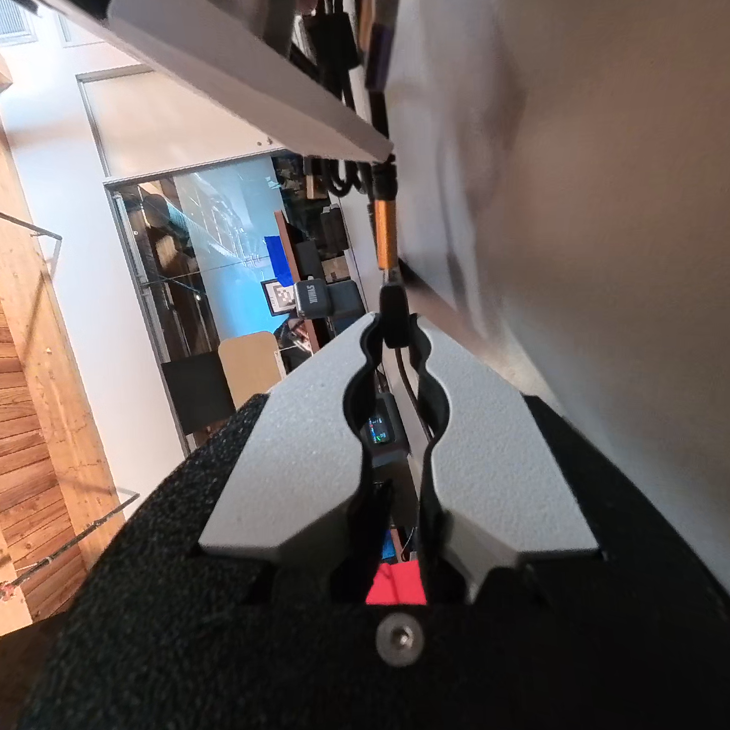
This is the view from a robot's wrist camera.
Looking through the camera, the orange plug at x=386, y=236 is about 0.13 m away.
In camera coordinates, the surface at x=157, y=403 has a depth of 3.92 m.
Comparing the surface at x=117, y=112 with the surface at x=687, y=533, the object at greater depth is the surface at x=117, y=112.
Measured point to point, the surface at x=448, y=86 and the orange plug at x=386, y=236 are 0.04 m apart.
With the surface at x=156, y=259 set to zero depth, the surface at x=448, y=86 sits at -3.83 m.
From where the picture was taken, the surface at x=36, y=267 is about 3.71 m away.
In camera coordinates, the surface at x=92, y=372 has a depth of 3.86 m.
